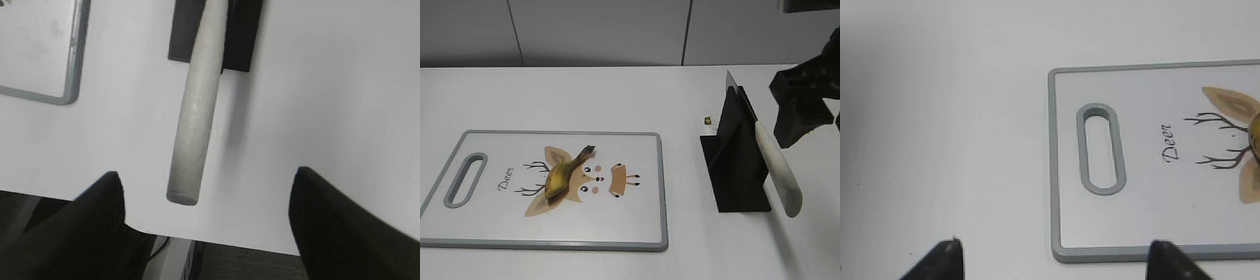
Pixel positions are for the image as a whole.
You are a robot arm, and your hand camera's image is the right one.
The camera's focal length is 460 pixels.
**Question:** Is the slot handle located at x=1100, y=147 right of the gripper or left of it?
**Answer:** right

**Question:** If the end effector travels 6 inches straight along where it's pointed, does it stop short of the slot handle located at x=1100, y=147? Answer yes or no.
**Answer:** yes

